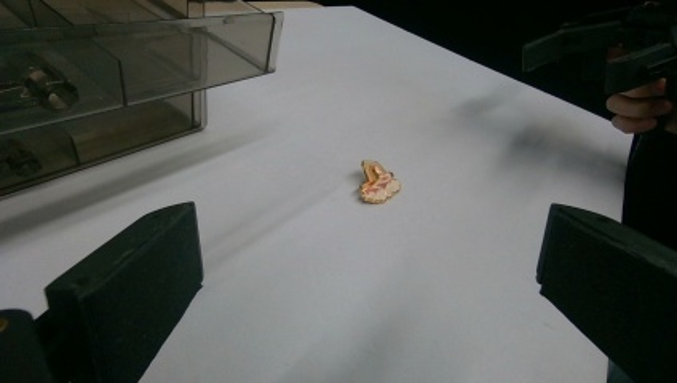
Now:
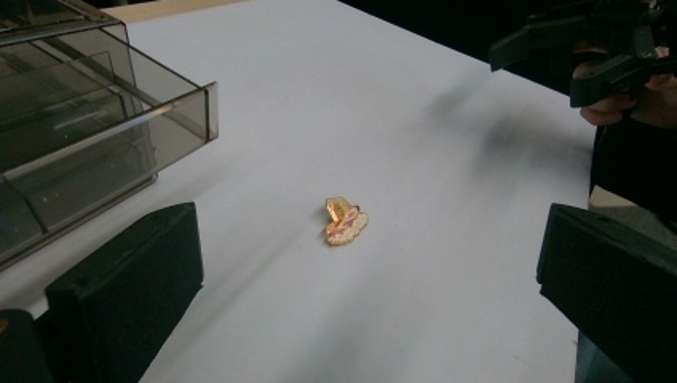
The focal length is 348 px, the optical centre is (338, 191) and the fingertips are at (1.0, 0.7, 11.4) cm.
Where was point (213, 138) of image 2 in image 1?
[270, 71]
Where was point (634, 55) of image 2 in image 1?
[672, 44]
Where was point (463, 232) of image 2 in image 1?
[489, 212]
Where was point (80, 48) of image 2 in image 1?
out of view
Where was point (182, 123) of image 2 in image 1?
[239, 54]
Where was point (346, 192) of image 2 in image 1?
[380, 160]
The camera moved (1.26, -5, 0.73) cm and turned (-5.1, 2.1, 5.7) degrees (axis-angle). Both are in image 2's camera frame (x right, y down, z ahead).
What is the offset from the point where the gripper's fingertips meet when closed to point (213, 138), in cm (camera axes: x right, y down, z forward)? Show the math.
Match in image 1: (270, 71)
Lens distortion: small
With the camera's turn undone = (270, 71) rotated by (5.1, -2.1, -5.7) degrees = (240, 42)
Parallax in y = 42 − 138 = -96 px
Pixels from centre = 42 − 191 = -149 px
Depth = (focal length × move down − pixels from centre × move ahead) ÷ parallax = (348 × (-5) − (-149) × 0.73) ÷ (-96) = (-1740 − (-108.77)) ÷ (-96) = -1631.23 ÷ (-96) = 17.0 cm
Right of the camera = (x − centre x) × depth ÷ focal length = (213 − 338) × 17.0 ÷ 348 = -6.1 cm
Down from the camera = (y − centre y) × depth ÷ focal length = (138 − 191) × 17.0 ÷ 348 = -2.6 cm
From the fingertips = (right, down, depth) − fingertips = (-6.1, -2.6, 17.0) − (1.0, 0.7, 11.4) = (-7.1, -3.3, 5.6) cm
Between the fingers? no
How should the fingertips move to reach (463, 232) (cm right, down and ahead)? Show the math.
Match in image 1: (489, 212)
Lens distortion: small
With the camera's turn undone = (489, 212) rotated by (5.1, -2.1, -5.7) degrees = (474, 167)
Parallax in y = 167 − 232 = -65 px
Pixels from centre = 167 − 191 = -24 px
Depth = (focal length × move down − pixels from centre × move ahead) ÷ parallax = (348 × (-5) − (-24) × 0.73) ÷ (-65) = (-1740 − (-17.52)) ÷ (-65) = -1722.48 ÷ (-65) = 26.5 cm
Right of the camera = (x − centre x) × depth ÷ focal length = (463 − 338) × 26.5 ÷ 348 = 9.5 cm
Down from the camera = (y − centre y) × depth ÷ focal length = (232 − 191) × 26.5 ÷ 348 = 3.1 cm
From the fingertips = (right, down, depth) − fingertips = (9.5, 3.1, 26.5) − (1.0, 0.7, 11.4) = (8.5, 2.4, 15.1) cm
Between the fingers? no
